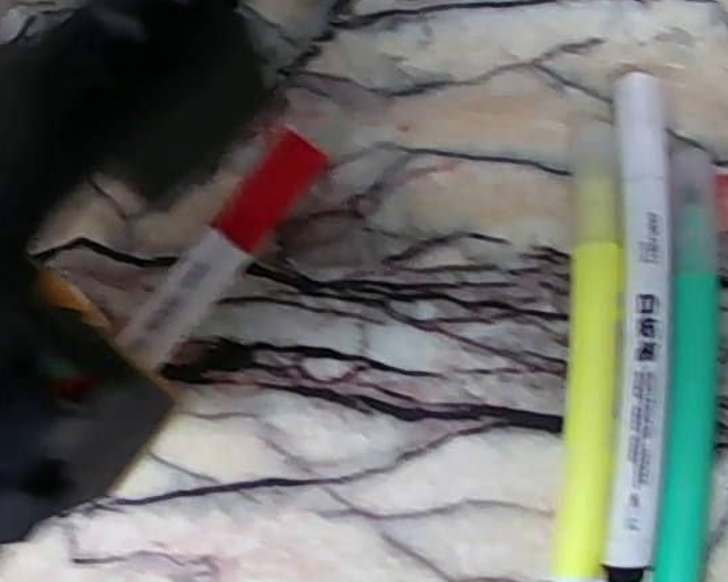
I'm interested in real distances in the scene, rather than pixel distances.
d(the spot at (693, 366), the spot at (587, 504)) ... 4.7 cm.
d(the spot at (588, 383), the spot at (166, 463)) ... 13.7 cm.
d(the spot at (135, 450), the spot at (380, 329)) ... 8.4 cm.
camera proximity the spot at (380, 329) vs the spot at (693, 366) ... The spot at (693, 366).
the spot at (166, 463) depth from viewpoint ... 28.8 cm.
